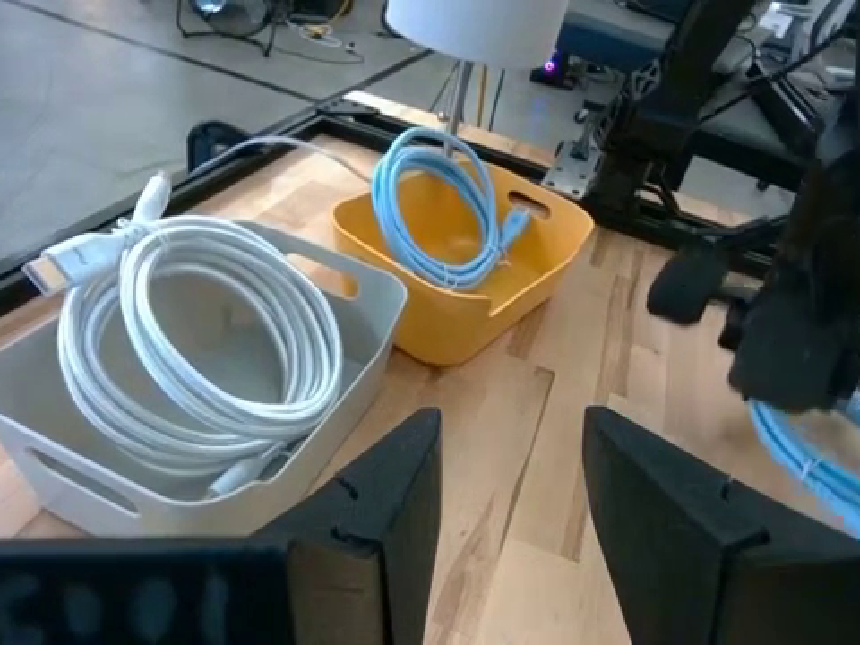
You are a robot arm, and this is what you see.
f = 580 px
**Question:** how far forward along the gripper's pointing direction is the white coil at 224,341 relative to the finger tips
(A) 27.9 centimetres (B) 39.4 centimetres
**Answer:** A

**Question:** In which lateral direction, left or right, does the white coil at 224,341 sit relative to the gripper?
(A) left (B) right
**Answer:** A

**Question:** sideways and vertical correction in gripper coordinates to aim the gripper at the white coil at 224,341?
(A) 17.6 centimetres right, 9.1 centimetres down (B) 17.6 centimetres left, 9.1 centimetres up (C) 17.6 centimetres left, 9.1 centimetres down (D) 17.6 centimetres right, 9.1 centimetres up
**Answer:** C

